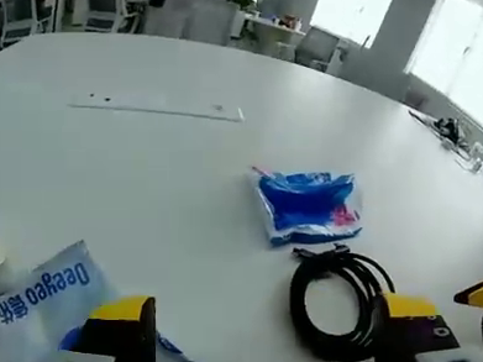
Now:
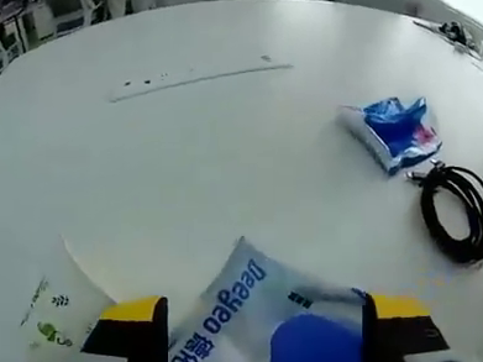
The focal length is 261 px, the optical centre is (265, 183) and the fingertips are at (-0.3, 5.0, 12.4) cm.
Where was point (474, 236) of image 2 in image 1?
[356, 337]
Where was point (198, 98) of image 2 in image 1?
[138, 125]
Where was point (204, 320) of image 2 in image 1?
[26, 288]
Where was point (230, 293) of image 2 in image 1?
[51, 278]
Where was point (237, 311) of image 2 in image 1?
[51, 296]
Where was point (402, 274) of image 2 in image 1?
[240, 349]
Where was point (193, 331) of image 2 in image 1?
[17, 292]
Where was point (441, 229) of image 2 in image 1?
[305, 316]
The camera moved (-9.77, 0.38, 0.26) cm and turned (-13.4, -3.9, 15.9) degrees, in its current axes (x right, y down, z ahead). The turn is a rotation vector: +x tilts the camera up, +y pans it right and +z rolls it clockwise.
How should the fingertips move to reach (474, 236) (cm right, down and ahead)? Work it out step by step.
Same point in image 1: (356, 337)
Lens distortion: too large to triangulate
Depth by eye ≈ 20.4 cm
Right of the camera ≈ 21.9 cm
Down from the camera ≈ 5.5 cm
From the fingertips = (right, down, depth) − fingertips = (21.9, 5.5, 20.4) − (-0.3, 5.0, 12.4) = (22.2, 0.5, 8.0) cm
Between the fingers? no
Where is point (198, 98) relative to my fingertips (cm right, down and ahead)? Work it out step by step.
Same point in image 1: (138, 125)
Lens distortion: too large to triangulate
Depth by eye ≈ 31.6 cm
Right of the camera ≈ -8.7 cm
Down from the camera ≈ -11.0 cm
From the fingertips = (right, down, depth) − fingertips = (-8.7, -11.0, 31.6) − (-0.3, 5.0, 12.4) = (-8.4, -16.0, 19.2) cm
Between the fingers? no
